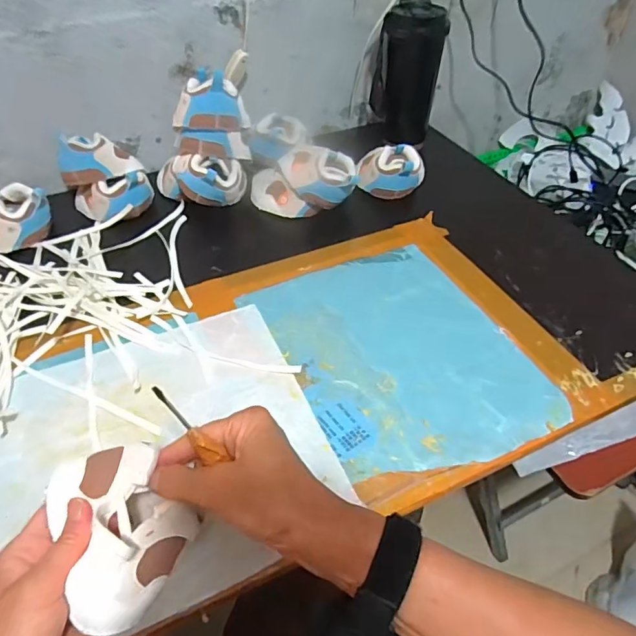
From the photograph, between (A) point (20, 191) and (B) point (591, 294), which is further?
(A) point (20, 191)

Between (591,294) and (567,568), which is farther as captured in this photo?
(567,568)

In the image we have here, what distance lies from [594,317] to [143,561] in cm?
47.5

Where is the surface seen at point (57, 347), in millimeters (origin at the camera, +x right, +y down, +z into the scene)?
(-259, 29, 498)

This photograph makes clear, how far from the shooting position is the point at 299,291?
0.553m

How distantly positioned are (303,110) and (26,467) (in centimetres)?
64.2

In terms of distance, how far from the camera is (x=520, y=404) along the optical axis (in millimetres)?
445

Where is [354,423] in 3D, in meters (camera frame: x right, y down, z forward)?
(0.032, 0.091, 0.433)

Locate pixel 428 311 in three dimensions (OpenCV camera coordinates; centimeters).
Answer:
(11.6, -0.7, 52.2)

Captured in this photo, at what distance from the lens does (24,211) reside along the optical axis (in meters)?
0.597

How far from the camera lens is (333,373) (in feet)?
1.536

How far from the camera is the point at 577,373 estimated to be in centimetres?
46.9

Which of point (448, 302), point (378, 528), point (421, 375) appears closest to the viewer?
point (378, 528)

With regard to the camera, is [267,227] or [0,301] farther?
[267,227]

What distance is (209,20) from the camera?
0.657 meters

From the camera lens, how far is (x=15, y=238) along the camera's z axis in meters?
0.596

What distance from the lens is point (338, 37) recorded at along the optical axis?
2.477ft

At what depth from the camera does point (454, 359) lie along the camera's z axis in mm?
481

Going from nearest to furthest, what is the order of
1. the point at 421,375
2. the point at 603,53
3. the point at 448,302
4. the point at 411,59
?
1. the point at 421,375
2. the point at 448,302
3. the point at 411,59
4. the point at 603,53

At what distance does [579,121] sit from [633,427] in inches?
28.07

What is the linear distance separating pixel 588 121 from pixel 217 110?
33.63 inches

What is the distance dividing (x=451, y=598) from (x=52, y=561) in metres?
0.222

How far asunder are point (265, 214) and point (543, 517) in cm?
90.4
